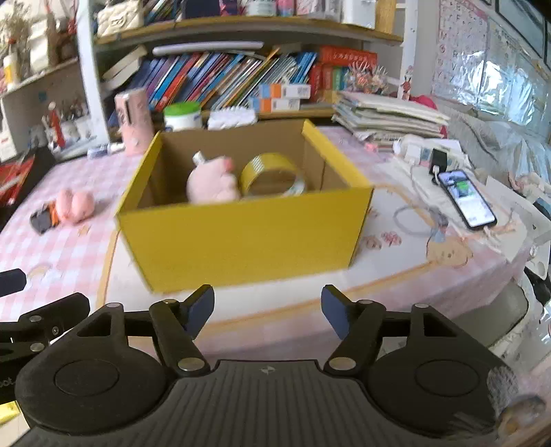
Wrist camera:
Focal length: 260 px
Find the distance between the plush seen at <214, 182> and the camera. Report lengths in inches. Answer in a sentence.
I'd estimate 13.6in.
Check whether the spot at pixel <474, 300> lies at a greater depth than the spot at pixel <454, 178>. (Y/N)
N
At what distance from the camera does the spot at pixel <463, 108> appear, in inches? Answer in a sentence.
It's about 42.1in away.
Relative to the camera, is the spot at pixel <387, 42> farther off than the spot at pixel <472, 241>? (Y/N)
Y
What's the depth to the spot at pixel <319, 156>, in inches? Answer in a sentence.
It's roughly 14.1in from the lens.
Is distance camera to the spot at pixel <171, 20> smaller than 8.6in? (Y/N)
N
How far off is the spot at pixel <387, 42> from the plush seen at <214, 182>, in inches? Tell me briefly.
Just about 32.0in.
